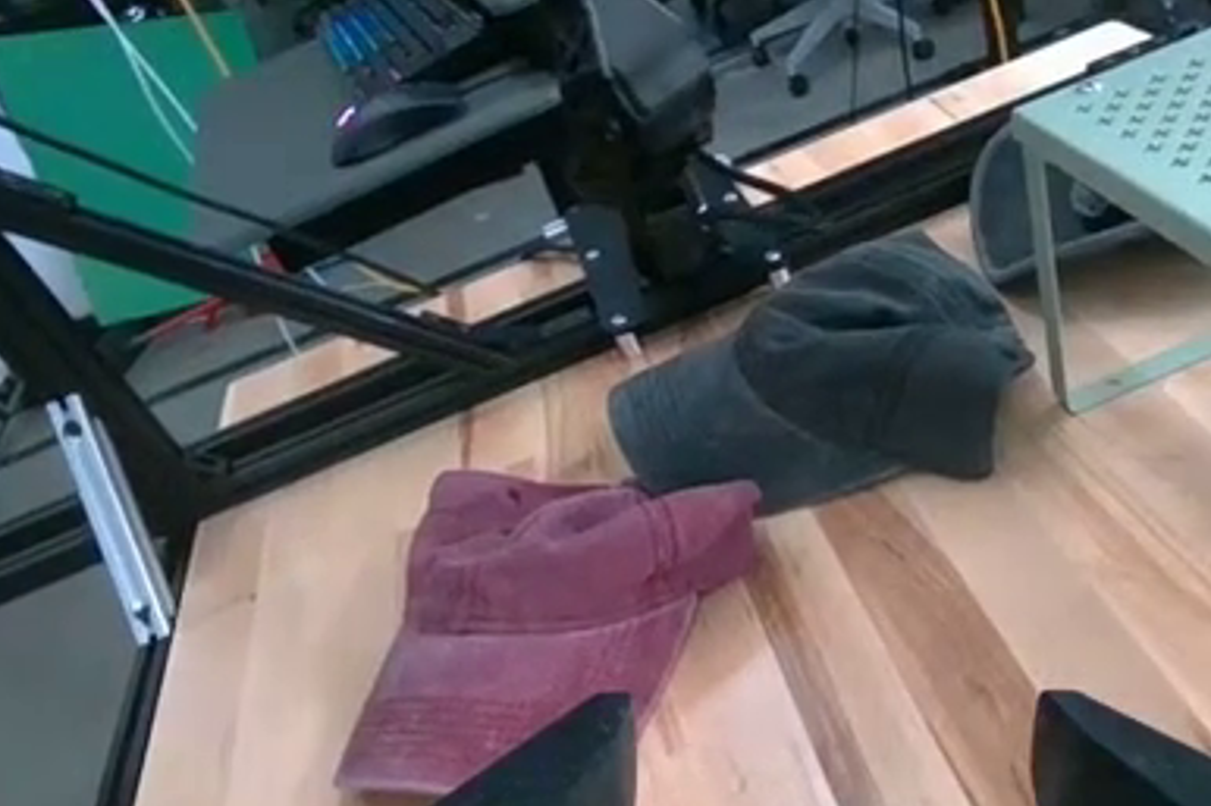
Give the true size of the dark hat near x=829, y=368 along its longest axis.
8.5 inches
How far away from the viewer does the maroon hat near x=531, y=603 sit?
17.2 inches
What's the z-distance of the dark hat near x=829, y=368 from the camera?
19.4 inches
